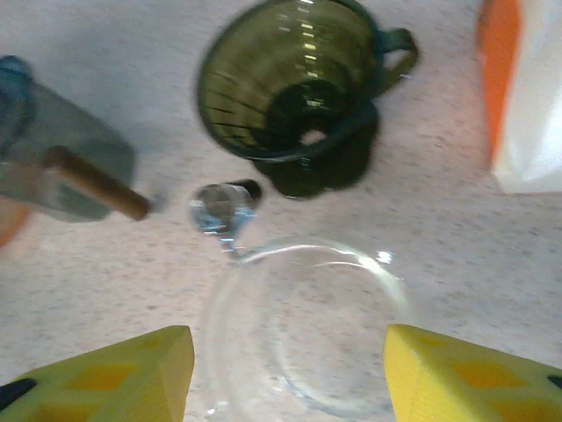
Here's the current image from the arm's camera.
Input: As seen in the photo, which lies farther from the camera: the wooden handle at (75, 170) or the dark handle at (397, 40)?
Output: wooden handle
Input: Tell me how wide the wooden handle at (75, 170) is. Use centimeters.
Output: 2
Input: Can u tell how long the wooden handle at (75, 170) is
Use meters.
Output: 0.08
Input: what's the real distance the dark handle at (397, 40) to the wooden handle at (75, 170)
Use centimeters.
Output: 20
